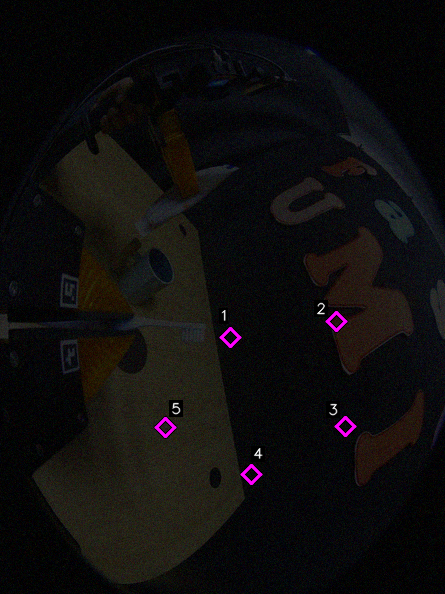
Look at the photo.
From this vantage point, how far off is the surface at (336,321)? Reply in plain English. The camera is 41.3 cm from the surface at (336,321).
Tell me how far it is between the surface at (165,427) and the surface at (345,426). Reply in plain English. Close to 43.8 cm.
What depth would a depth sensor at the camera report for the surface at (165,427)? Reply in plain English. Roughly 28.1 cm.
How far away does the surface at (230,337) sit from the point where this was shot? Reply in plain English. 60.1 cm from the camera.
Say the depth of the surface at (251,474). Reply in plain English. Around 36.3 cm.
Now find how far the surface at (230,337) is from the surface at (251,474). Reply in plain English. approx 41.7 cm
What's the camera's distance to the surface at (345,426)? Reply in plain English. It's roughly 28.8 cm from the lens.
